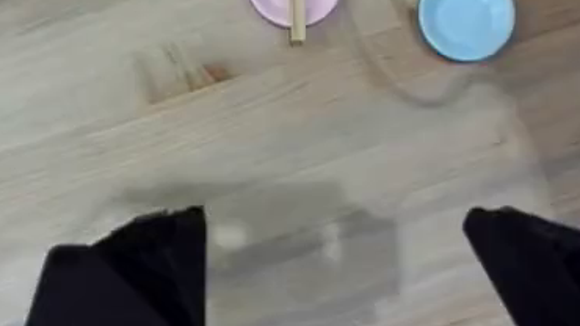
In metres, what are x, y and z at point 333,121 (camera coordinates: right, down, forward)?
(0.035, -0.035, 0.490)

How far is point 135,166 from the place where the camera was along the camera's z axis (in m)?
0.46

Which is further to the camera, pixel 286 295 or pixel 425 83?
pixel 425 83

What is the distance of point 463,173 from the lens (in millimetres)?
502

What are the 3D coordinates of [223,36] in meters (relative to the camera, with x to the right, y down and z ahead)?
(-0.057, -0.107, 0.484)

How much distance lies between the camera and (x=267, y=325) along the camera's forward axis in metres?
0.47

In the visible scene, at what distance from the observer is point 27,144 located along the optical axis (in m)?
0.45

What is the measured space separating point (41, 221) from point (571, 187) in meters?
0.44

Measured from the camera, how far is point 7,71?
0.45 metres

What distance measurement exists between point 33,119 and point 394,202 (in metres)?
0.31

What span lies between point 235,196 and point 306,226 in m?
0.06

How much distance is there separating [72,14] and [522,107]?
388 millimetres

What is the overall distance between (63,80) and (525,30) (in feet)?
1.29

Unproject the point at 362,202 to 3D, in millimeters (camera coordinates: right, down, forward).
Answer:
(59, 33, 487)

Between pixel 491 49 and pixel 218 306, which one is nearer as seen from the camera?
pixel 218 306

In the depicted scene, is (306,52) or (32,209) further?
(306,52)

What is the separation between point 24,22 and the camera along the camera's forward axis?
460mm

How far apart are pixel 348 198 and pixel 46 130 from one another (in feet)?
0.85

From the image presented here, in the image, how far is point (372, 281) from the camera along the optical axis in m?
0.48

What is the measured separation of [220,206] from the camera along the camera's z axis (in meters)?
0.47

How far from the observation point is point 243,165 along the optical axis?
47.6 centimetres
